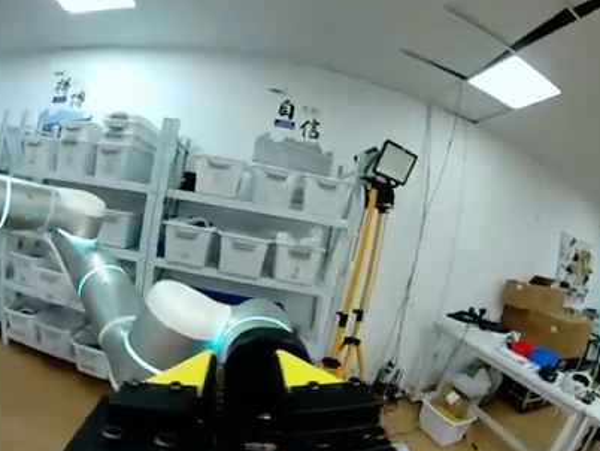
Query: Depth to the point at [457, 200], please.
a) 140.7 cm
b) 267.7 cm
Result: b
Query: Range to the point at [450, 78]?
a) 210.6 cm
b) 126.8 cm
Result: a
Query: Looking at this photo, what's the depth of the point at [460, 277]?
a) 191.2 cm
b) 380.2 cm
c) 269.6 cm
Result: c
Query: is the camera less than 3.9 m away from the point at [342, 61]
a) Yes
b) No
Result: a
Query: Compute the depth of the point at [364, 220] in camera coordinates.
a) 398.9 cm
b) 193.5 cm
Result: b
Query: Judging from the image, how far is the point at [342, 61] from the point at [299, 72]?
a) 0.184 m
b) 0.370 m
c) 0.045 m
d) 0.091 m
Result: b
